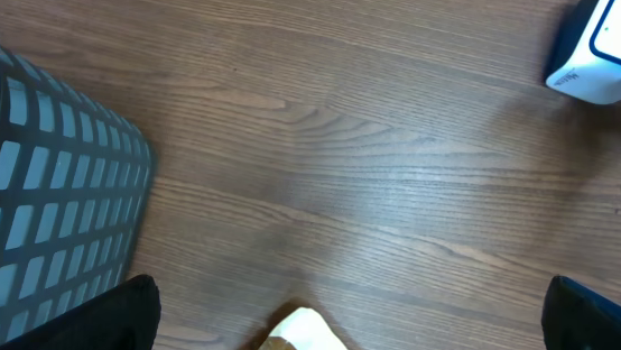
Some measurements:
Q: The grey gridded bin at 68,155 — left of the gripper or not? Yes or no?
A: Yes
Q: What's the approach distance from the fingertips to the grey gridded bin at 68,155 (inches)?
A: I'd say 5.9 inches.
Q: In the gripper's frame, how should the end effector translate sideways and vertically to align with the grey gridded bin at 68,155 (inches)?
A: Move the gripper 7.3 inches left and 1.0 inches down.
